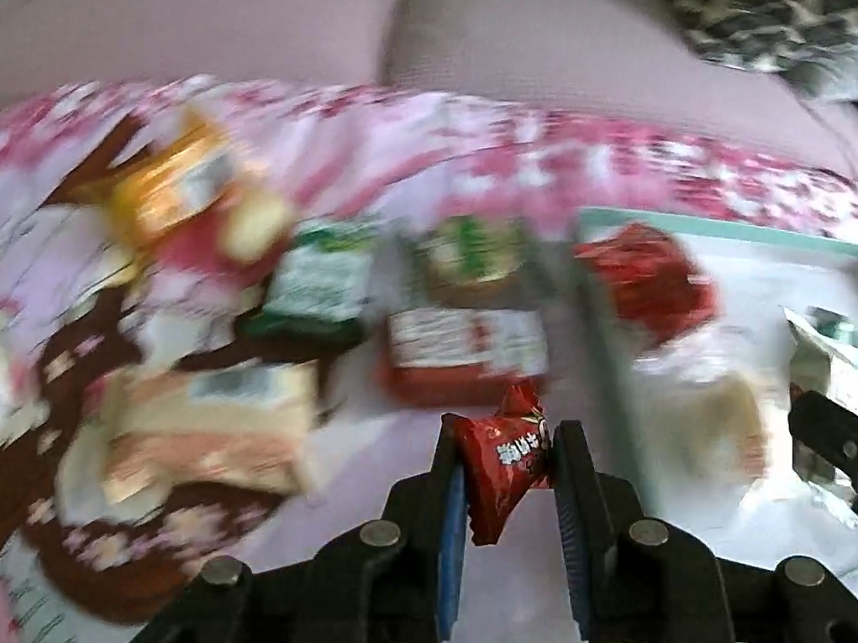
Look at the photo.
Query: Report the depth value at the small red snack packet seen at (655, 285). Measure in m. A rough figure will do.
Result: About 0.25 m.
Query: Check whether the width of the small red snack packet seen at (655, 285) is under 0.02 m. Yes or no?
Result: No.
